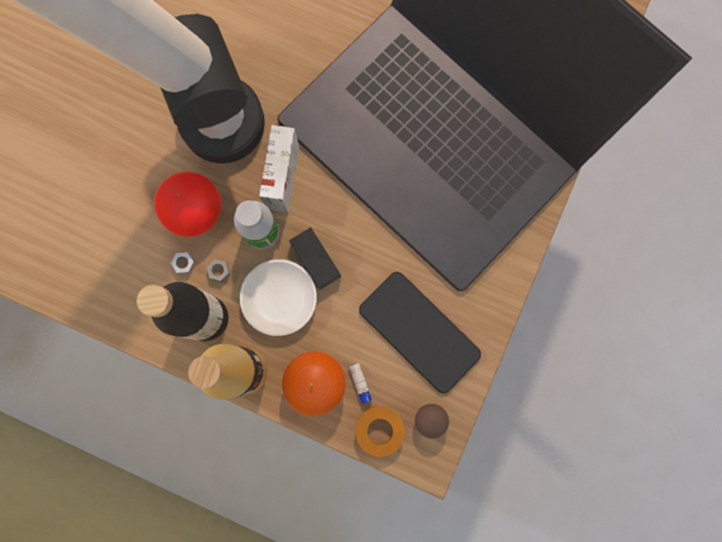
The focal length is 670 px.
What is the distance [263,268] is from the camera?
866 millimetres

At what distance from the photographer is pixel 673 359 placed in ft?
4.82

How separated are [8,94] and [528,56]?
0.70 metres

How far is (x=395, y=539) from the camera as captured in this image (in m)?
1.41

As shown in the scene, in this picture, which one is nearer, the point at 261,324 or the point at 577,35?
the point at 577,35

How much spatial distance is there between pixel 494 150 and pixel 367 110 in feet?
0.58

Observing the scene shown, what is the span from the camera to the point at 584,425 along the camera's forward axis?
4.741 ft

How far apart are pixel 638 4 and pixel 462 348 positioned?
546mm

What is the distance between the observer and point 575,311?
1.48m

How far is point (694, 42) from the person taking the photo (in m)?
1.58

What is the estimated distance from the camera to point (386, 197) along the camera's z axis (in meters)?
0.88

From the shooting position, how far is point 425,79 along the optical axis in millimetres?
908

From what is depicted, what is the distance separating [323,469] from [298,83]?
0.85 metres

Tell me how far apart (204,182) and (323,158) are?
0.530 feet

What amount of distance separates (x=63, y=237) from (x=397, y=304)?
0.45 meters

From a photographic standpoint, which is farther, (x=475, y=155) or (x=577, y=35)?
(x=475, y=155)

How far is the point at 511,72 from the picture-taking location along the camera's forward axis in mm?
865

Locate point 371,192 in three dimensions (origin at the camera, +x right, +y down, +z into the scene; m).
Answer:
(0.014, -0.103, 0.885)

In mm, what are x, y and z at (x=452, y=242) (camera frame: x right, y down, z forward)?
(120, -37, 876)

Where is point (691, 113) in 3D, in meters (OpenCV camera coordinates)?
(0.768, -0.366, 1.550)
